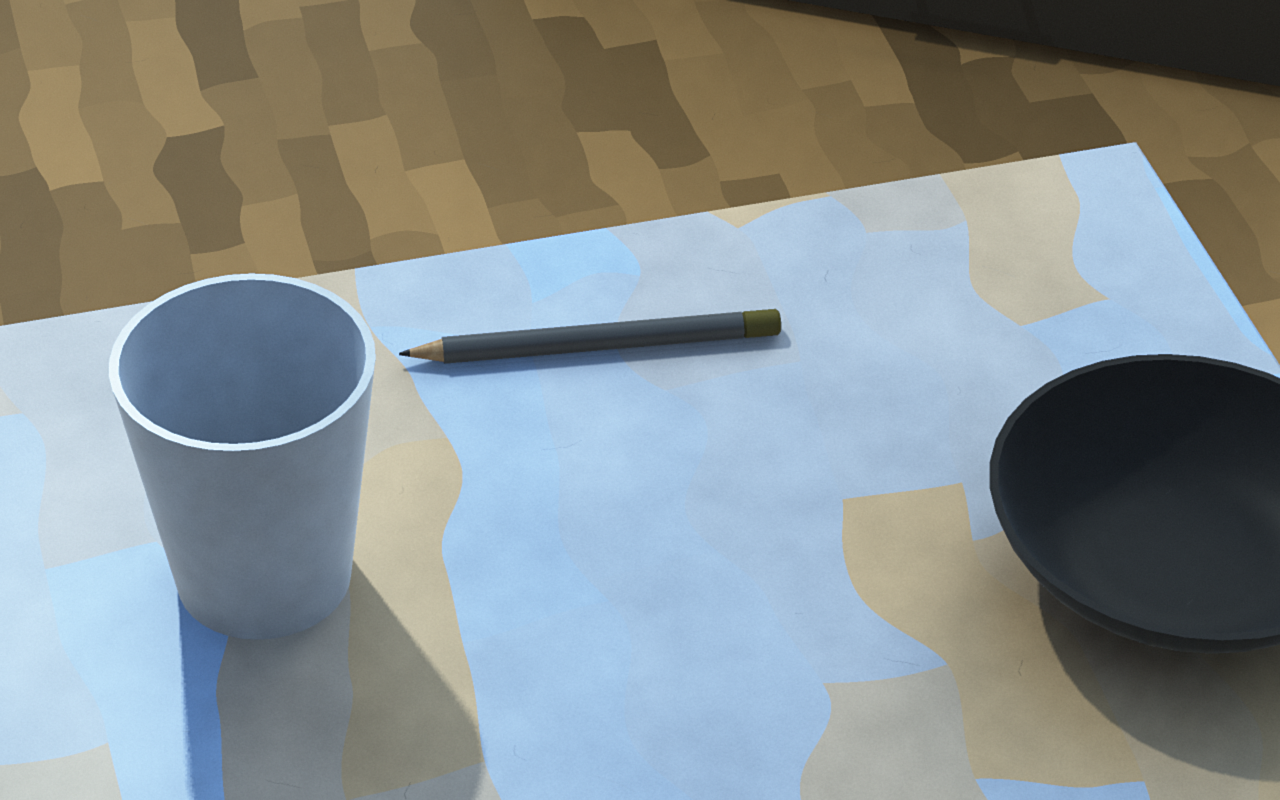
> Based on this photo, what's the distance between the bowl at (1151, 498) and the cup at (257, 501), in centimeters? Roughly is fine. Don't use digits.
thirty-two centimetres
> Estimate the real-world distance between pixel (500, 241) and pixel (1124, 675). In centimeters, please. Roughly is fine. Don't use digits.
one hundred eighteen centimetres
> 40 centimetres: is the cup at (257, 501) farther than that from the camera? Return a boolean.
true
> So how far away from us is the pen at (599, 336) in this picture, in centimeters? Roughly is fine. Don't use digits.
one hundred eight centimetres
